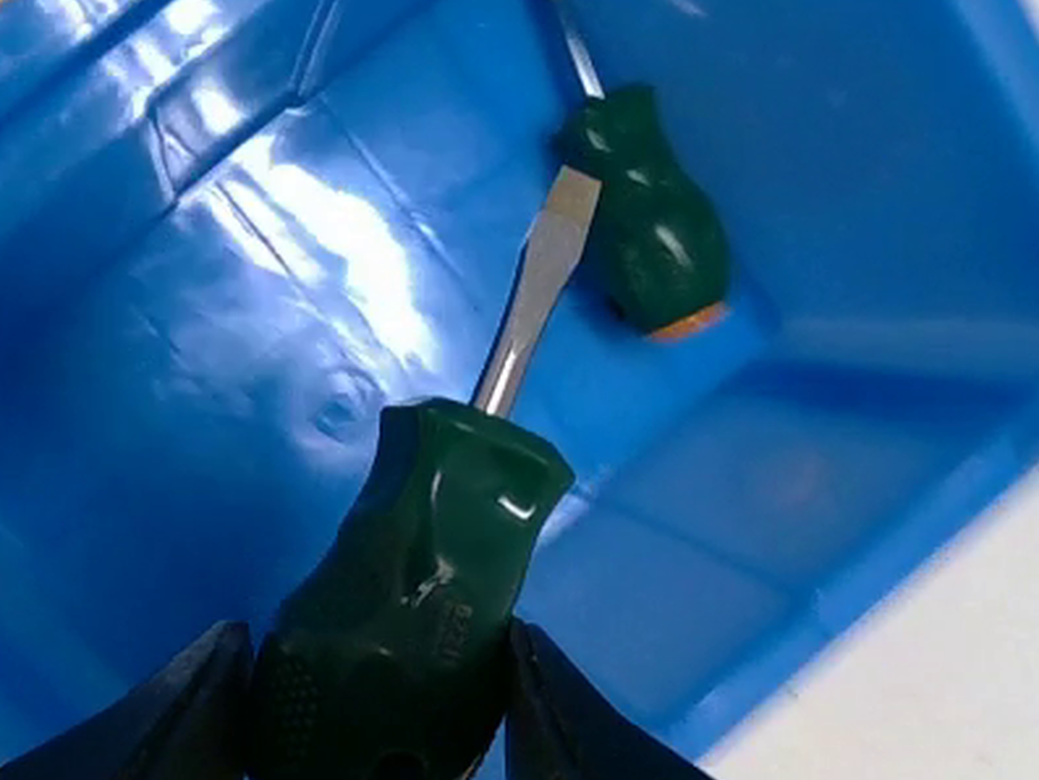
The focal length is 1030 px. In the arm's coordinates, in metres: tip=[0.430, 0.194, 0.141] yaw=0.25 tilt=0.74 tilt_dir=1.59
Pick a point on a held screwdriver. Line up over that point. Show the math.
Held screwdriver: pixel (409, 598)
Going straight down, the gripper lands at: (378, 645)
Offset right in the image ≈ 0.002 m
Offset up in the image ≈ 0.011 m
Image right, in the arm's axes = (cos(yaw), sin(yaw)) = (cos(0.25), sin(0.25)) = (0.969, 0.247)
Image up, in the arm's axes = (-sin(yaw), cos(yaw)) = (-0.247, 0.969)
Move = offset right · image right + offset up · image up = 0.002 · (0.969, 0.247) + 0.011 · (-0.247, 0.969) = (-0.001, 0.011) m
Target = tip + move = (0.430, 0.194) + (-0.001, 0.011) = (0.429, 0.205) m
Distance to move = √((-0.001)² + 0.011²) = 0.011 m
Lined up before moving (within 0.02 m)? 0.011 < 0.02, so yes
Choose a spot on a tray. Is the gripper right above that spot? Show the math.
Tray: pixel (111, 281)
Going straight down, the gripper lands at: (378, 645)
Offset right in the image ≈ -0.046 m
Offset up in the image ≈ 0.059 m
Image right, in the arm's axes = (cos(yaw), sin(yaw)) = (cos(0.25), sin(0.25)) = (0.969, 0.247)
Image up, in the arm's axes = (-sin(yaw), cos(yaw)) = (-0.247, 0.969)
Move = offset right · image right + offset up · image up = -0.046 · (0.969, 0.247) + 0.059 · (-0.247, 0.969) = (-0.059, 0.046) m
Target = tip + move = (0.430, 0.194) + (-0.059, 0.046) = (0.371, 0.240) m
Distance to move = √((-0.059)² + 0.046²) = 0.075 m
Lined up (within 0.02 m)? 0.075 ≥ 0.02, so no
